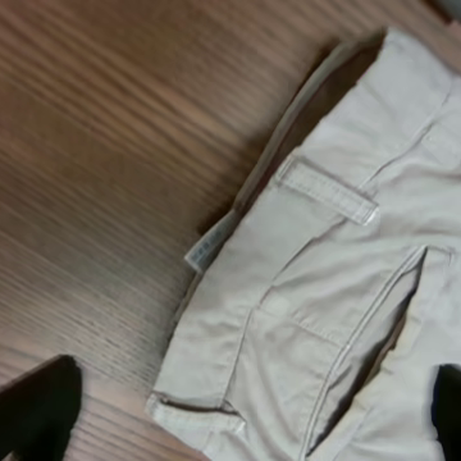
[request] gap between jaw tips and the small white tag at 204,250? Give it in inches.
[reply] 5.3
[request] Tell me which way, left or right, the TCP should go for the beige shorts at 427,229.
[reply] right
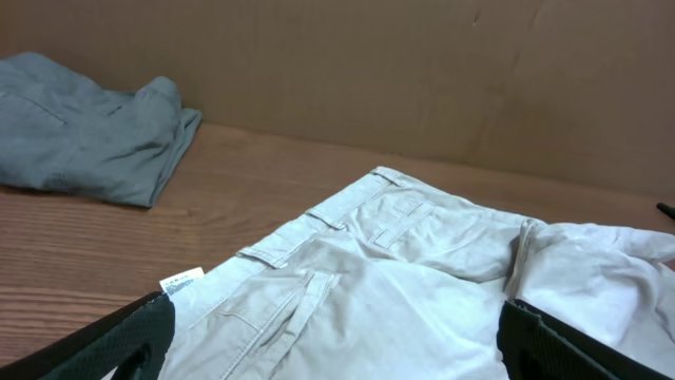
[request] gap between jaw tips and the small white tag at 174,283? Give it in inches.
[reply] 9.8
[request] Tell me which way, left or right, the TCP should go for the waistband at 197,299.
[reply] left
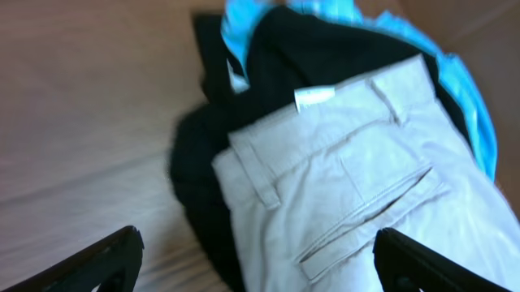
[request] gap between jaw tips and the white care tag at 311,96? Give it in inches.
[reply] 5.6
